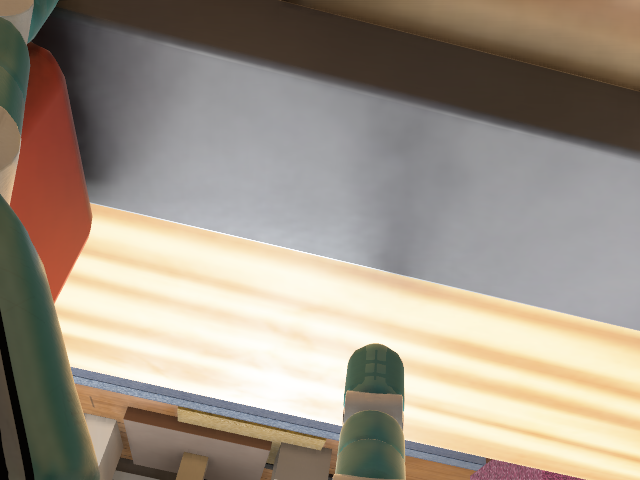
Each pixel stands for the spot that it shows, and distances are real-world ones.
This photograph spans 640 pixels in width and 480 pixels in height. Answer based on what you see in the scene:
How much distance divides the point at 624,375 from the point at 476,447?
106mm

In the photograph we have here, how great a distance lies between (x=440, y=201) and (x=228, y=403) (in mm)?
2343

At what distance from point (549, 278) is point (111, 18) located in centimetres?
12.3

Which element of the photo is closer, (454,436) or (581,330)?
(581,330)

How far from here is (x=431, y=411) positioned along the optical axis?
290 mm

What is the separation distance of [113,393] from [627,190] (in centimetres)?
265.6

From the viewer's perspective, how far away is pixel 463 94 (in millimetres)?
123

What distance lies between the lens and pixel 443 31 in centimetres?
13.3

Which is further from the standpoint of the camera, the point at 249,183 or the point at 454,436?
the point at 454,436

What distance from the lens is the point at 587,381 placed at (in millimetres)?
245

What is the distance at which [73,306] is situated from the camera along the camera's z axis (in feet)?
0.860

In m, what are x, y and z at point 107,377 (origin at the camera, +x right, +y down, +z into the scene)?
(-0.844, 0.546, 2.333)

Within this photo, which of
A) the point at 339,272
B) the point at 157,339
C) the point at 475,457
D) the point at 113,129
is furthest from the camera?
the point at 475,457

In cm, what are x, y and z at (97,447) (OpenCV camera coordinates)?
(-101.5, 94.7, 268.0)

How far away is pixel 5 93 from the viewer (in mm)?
82

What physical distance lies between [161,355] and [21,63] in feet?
0.714

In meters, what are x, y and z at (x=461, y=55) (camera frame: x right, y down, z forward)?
(0.032, -0.041, 0.131)

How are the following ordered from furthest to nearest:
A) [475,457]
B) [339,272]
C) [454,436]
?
[475,457] → [454,436] → [339,272]

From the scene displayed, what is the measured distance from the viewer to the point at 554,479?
1.532 meters

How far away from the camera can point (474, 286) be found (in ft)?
0.538

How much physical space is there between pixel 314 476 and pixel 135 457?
1018 mm

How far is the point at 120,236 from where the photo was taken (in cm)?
21.5

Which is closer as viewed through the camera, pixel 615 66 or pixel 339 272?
pixel 615 66
